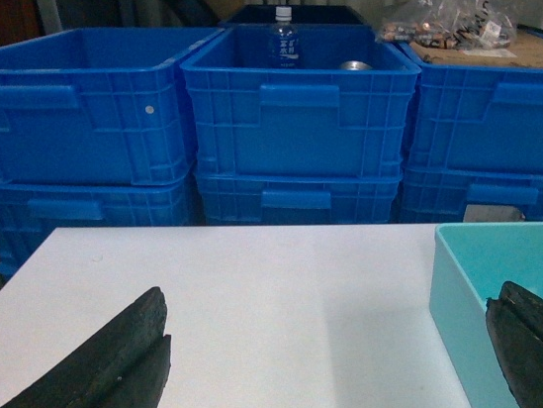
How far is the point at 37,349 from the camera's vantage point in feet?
1.351

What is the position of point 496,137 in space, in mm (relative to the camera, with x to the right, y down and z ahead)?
(333, -99, 571)

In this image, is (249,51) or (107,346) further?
(249,51)

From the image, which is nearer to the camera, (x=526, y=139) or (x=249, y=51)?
(x=526, y=139)

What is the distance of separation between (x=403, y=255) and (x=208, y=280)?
24.8cm

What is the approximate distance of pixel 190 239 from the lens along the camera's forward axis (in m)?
0.558

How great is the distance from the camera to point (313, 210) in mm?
616

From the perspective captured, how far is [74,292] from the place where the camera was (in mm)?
481

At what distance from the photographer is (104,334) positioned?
3.24 inches

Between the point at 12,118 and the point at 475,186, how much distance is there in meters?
0.659

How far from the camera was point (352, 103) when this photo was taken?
1.732 ft

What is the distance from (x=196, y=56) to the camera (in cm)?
58.8

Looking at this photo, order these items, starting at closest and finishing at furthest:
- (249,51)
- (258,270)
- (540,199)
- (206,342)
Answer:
1. (206,342)
2. (258,270)
3. (540,199)
4. (249,51)

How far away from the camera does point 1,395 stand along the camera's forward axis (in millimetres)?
370

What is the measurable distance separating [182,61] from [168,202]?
0.195 m

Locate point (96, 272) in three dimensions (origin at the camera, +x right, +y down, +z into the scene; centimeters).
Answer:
(-21.5, 8.5, 50.8)

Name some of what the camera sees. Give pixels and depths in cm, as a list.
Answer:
- table (269, 310): 44.2 cm

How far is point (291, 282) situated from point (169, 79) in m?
0.300
